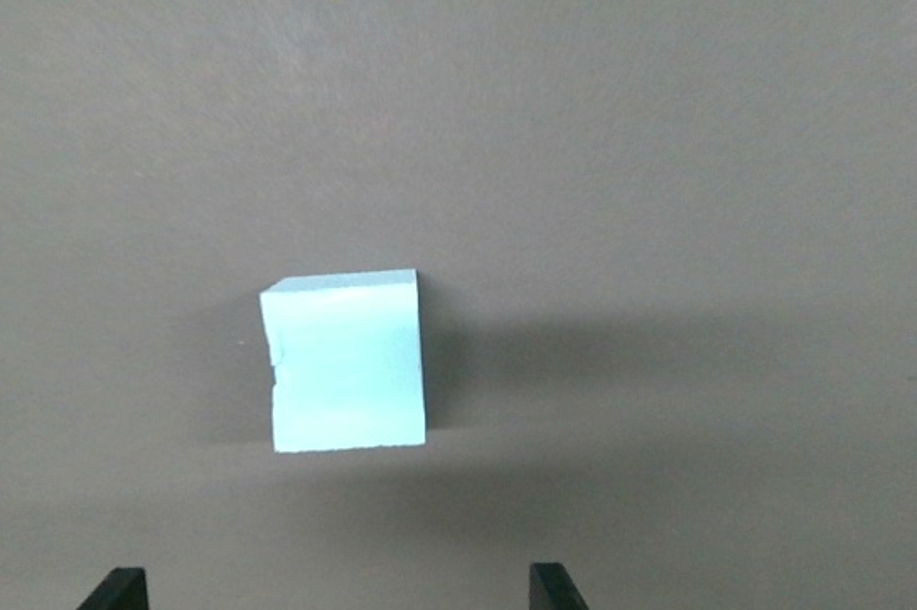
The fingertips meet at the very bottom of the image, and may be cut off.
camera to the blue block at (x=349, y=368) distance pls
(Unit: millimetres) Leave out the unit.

231

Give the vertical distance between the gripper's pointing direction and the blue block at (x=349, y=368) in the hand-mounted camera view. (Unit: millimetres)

54 up

